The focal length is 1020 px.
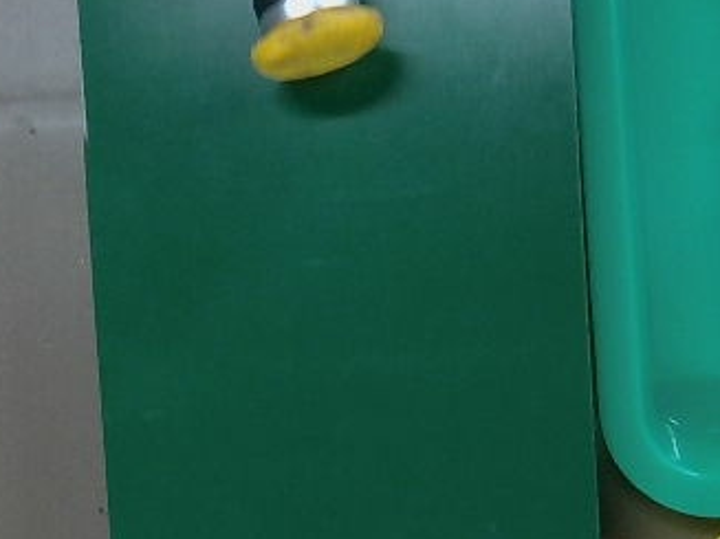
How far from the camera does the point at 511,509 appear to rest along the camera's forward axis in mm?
300

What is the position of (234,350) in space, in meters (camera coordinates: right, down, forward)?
(-0.038, 0.025, 0.306)

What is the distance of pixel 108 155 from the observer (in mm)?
307

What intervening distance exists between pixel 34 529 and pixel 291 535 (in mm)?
137

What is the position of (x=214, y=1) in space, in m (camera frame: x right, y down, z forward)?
(-0.043, -0.080, 0.303)

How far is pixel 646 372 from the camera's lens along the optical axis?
34.5 cm

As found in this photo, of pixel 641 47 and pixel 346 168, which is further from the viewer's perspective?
pixel 641 47

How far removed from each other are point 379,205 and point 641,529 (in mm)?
162

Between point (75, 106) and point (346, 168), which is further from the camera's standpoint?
point (75, 106)

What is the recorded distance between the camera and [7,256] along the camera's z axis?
15.31 inches

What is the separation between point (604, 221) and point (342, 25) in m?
0.113

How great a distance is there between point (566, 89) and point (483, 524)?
12.9 centimetres

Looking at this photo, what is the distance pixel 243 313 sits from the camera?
30.5 cm

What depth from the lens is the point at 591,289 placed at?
0.337 metres

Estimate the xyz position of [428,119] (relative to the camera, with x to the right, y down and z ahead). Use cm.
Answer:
(2.0, -4.4, 29.8)

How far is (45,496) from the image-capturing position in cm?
38.9

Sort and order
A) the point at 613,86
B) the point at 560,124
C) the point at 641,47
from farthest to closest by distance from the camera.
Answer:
1. the point at 641,47
2. the point at 613,86
3. the point at 560,124

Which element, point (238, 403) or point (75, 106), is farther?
point (75, 106)

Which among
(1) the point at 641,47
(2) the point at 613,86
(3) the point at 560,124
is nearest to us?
(3) the point at 560,124

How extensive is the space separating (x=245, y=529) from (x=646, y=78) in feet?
0.678

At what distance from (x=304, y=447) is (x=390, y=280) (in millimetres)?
57

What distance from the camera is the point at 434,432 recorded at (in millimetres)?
301

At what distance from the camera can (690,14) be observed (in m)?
0.360
